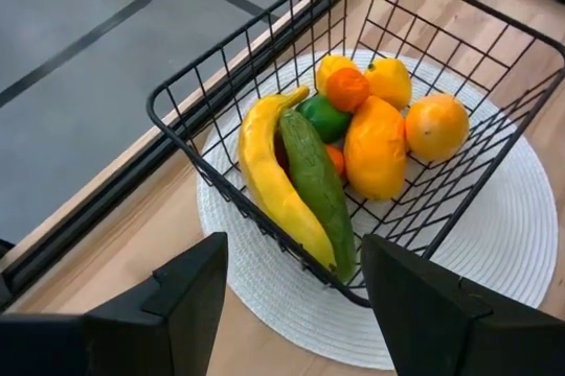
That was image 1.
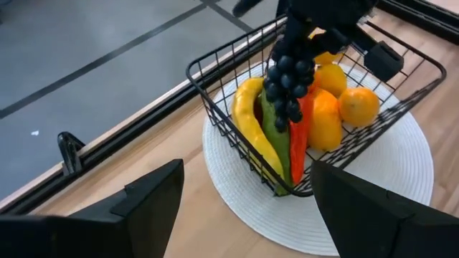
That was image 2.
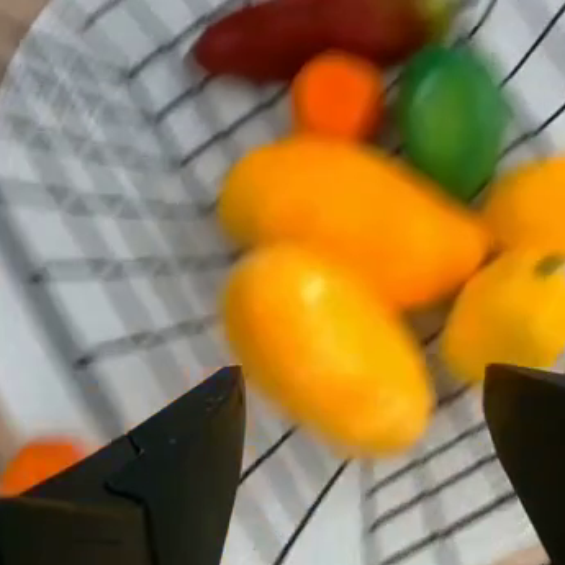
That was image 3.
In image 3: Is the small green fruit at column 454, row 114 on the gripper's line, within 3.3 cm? No
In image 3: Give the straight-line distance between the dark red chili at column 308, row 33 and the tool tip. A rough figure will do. 19 cm
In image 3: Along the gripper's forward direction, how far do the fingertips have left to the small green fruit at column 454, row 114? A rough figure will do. 13 cm
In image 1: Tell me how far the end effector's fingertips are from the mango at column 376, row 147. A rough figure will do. 24 cm
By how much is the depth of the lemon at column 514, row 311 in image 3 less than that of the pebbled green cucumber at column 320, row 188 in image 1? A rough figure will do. 11 cm
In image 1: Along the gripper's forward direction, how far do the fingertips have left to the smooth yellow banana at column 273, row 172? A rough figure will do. 20 cm
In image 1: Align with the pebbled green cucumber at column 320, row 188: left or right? Right
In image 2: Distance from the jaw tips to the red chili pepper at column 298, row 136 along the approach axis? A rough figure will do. 21 cm
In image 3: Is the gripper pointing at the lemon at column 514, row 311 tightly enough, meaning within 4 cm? No
